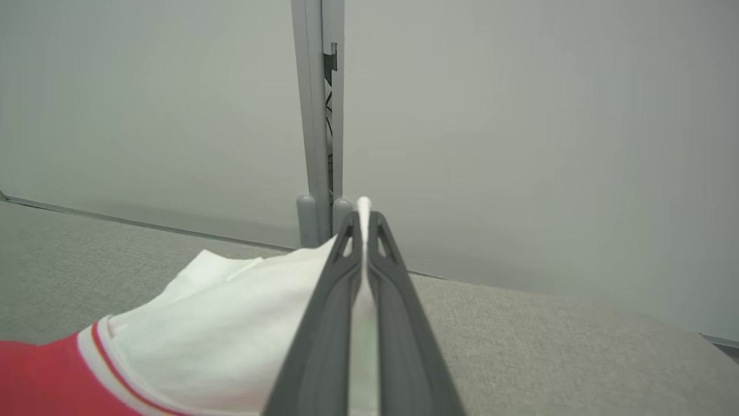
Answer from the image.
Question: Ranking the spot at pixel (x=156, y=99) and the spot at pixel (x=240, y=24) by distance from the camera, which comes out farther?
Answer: the spot at pixel (x=156, y=99)

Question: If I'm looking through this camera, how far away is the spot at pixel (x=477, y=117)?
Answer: about 38.7cm

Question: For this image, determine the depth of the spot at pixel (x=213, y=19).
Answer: about 36.9cm

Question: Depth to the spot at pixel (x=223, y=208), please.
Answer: about 55.2cm

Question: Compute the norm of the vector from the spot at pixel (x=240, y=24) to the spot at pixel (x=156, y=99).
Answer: about 19.7cm

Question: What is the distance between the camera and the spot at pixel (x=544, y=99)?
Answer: about 36.2cm

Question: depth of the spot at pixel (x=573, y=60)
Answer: about 33.2cm

